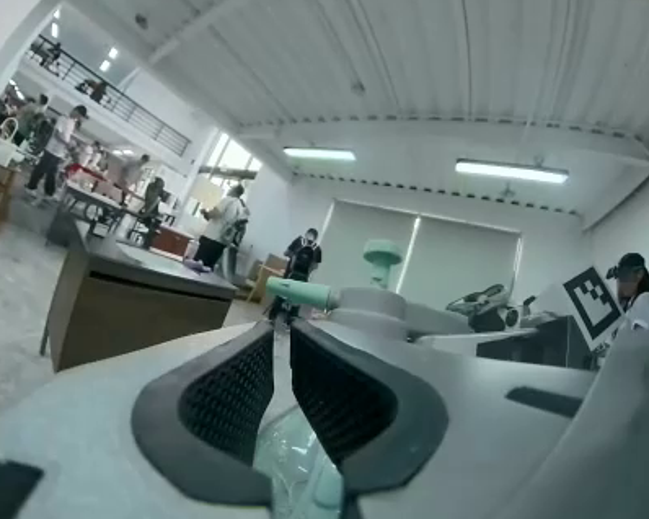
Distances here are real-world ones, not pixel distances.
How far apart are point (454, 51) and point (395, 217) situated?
3254mm

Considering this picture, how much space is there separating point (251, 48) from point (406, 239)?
3.85m

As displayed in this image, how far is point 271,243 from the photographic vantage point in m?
5.28

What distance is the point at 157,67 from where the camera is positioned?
7.055 ft

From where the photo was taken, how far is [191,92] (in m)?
2.72

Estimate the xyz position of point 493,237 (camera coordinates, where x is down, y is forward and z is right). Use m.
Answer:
(-0.241, 3.876, 2.807)

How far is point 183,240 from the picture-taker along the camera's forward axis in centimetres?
327.1

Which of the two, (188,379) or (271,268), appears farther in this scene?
(271,268)

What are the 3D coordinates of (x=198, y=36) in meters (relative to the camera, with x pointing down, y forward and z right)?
(-2.406, 1.746, -1.315)

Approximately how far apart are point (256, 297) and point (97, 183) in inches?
128.49

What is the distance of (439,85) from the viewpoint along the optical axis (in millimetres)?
1852

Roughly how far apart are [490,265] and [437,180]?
1628 millimetres

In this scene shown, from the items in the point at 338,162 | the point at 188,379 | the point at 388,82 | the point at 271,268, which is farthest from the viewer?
the point at 271,268

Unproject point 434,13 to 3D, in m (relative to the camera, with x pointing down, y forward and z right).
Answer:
(-1.618, 1.165, 0.884)

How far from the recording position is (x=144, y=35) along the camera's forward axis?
67.87 inches

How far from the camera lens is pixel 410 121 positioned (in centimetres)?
246.4

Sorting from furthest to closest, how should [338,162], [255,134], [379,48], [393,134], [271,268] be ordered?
1. [271,268]
2. [338,162]
3. [255,134]
4. [393,134]
5. [379,48]

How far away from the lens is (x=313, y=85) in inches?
91.23

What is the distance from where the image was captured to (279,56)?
194.7 centimetres

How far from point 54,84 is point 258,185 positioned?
19.635 ft

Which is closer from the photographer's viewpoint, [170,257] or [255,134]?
[170,257]

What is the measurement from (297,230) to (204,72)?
3439mm

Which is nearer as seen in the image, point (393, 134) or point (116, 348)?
point (116, 348)
